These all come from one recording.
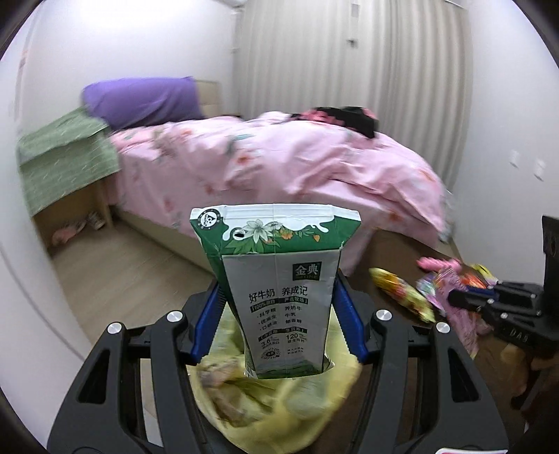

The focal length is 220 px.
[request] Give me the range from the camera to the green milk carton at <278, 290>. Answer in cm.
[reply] About 10.1 centimeters
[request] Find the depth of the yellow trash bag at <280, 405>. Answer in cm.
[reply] About 17.5 centimeters
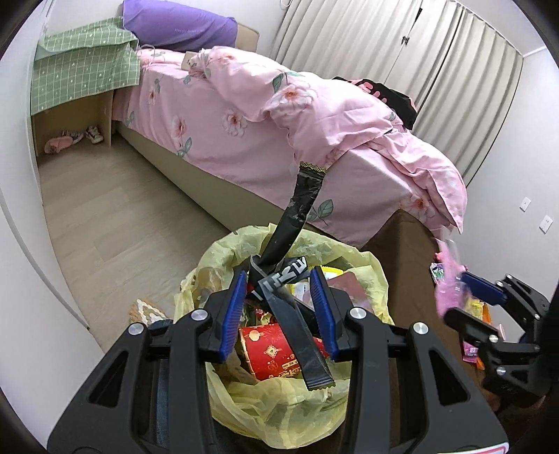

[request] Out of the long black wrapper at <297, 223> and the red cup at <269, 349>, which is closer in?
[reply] The long black wrapper
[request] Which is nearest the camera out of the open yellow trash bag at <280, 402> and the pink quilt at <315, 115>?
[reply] The open yellow trash bag
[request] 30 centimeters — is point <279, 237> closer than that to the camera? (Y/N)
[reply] Y
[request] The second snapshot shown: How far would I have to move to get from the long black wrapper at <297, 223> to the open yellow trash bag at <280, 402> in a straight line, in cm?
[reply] About 14.2 centimeters
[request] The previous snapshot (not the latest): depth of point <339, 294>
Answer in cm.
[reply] About 9.9 centimeters
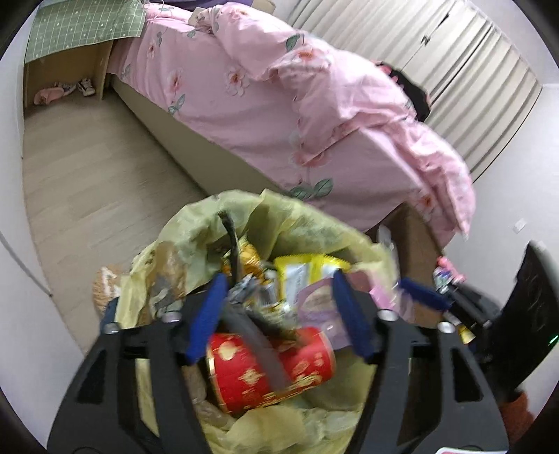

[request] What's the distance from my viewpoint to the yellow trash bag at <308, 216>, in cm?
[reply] About 21.6 centimeters
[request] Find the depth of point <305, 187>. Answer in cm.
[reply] About 56.4 centimeters
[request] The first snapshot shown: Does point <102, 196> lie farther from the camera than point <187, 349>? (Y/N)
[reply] Y
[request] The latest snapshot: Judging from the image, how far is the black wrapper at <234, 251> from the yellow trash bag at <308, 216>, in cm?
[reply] About 8.6 centimeters
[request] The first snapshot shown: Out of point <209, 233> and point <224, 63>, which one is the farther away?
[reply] Point <224, 63>
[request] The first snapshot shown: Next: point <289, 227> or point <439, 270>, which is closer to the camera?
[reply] Point <289, 227>
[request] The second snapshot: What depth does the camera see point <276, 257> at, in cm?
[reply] About 13.4 centimeters
